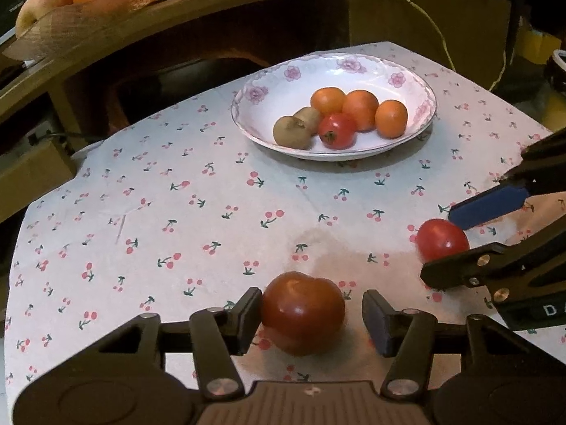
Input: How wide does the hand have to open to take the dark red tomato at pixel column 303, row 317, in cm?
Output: 3.5 cm
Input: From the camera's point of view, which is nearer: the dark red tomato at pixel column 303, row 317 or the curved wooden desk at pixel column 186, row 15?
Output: The dark red tomato
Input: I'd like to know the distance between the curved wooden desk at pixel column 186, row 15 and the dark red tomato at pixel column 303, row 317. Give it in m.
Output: 0.296 m
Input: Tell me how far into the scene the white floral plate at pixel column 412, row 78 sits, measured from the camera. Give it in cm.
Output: 23.7 cm
